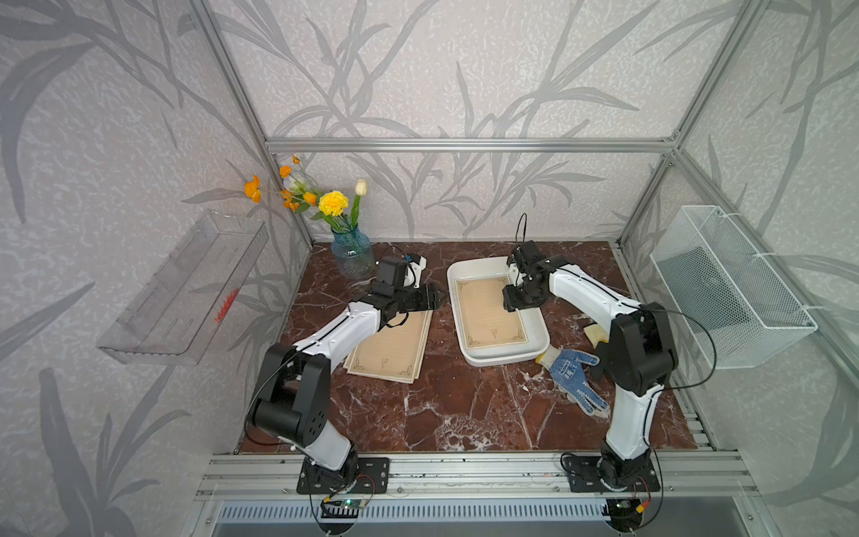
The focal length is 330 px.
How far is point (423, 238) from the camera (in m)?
1.254
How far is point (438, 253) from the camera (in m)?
1.206
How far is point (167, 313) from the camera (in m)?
0.664
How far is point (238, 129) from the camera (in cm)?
87.2
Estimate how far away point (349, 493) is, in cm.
72.6
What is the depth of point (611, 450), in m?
0.659
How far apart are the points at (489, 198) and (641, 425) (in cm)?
78.7
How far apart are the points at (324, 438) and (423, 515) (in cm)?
32.9
